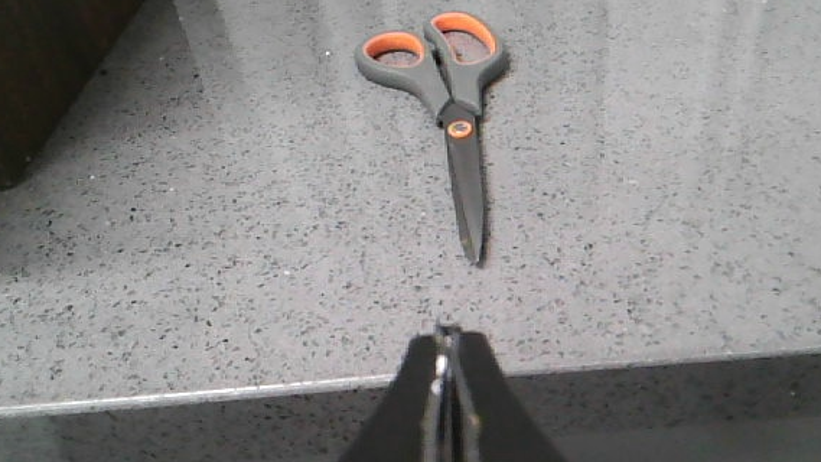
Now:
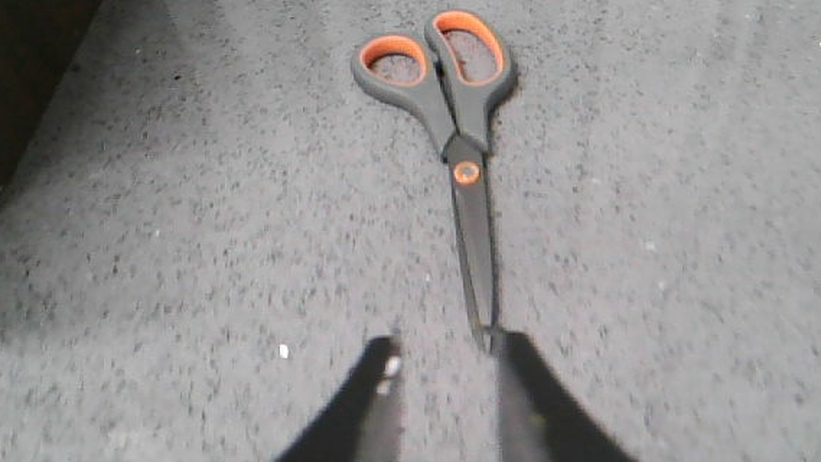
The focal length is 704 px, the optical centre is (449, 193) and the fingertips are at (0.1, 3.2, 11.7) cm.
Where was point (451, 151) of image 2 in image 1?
[446, 116]
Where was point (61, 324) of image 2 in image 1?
[78, 259]
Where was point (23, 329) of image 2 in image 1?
[43, 264]
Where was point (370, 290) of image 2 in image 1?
[368, 224]
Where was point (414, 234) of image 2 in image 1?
[411, 182]
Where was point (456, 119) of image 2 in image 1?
[451, 90]
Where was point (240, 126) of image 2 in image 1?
[252, 108]
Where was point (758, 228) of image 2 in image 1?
[735, 164]
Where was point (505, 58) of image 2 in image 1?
[497, 45]
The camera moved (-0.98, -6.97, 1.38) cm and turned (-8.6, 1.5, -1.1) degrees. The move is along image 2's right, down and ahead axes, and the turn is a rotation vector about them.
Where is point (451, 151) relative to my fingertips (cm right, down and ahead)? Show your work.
Same point in image 1: (446, 116)
Lens distortion: small
Without the rotation = (446, 116) rotated by (8.6, -1.5, 1.1) degrees = (430, 6)
Parallax in y = 6 − 151 = -145 px
Pixels from centre = 6 − 193 = -187 px
Depth = (focal length × move down − pixels from centre × move ahead) ÷ parallax = (704 × (-6.97) − (-187) × 1.38) ÷ (-145) = (-4906.88 − (-258.06)) ÷ (-145) = -4648.82 ÷ (-145) = 32.1 cm
Right of the camera = (x − centre x) × depth ÷ focal length = (451 − 449) × 32.1 ÷ 704 = 0.1 cm
Down from the camera = (y − centre y) × depth ÷ focal length = (151 − 193) × 32.1 ÷ 704 = -1.9 cm
From the fingertips = (right, down, depth) − fingertips = (0.1, -1.9, 32.1) − (0.1, 3.2, 11.7) = (0.0, -5.1, 20.4) cm
Between the fingers? no
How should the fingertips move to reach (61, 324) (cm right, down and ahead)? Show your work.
Same point in image 1: (78, 259)
Lens distortion: small
Without the rotation = (78, 259) rotated by (8.6, -1.5, 1.1) degrees = (55, 146)
Parallax in y = 146 − 324 = -178 px
Pixels from centre = 146 − 193 = -47 px
Depth = (focal length × move down − pixels from centre × move ahead) ÷ parallax = (704 × (-6.97) − (-47) × 1.38) ÷ (-178) = (-4906.88 − (-64.86)) ÷ (-178) = -4842.02 ÷ (-178) = 27.2 cm
Right of the camera ≈ -14.8 cm
Down from the camera ≈ 5.0 cm
From the fingertips = (right, down, depth) − fingertips = (-14.8, 5.0, 27.2) − (0.1, 3.2, 11.7) = (-14.9, 1.8, 15.5) cm
Between the fingers? no
